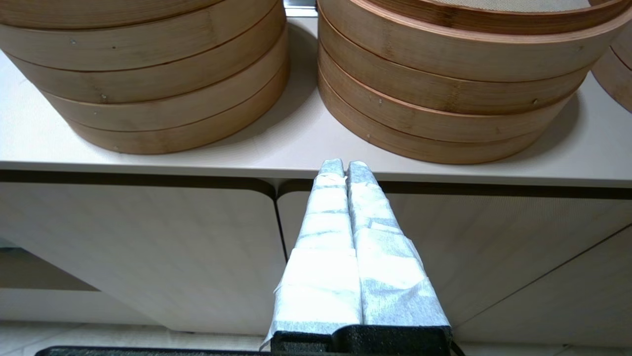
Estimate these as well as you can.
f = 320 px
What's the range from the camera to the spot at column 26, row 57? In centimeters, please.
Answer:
24.8 centimeters
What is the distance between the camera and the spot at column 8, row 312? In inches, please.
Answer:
44.2 inches
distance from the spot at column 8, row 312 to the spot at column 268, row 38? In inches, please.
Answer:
57.1 inches
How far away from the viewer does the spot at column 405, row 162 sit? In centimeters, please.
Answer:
32.7 centimeters
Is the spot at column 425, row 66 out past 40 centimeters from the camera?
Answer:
nope
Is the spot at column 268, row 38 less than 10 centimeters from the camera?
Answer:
nope
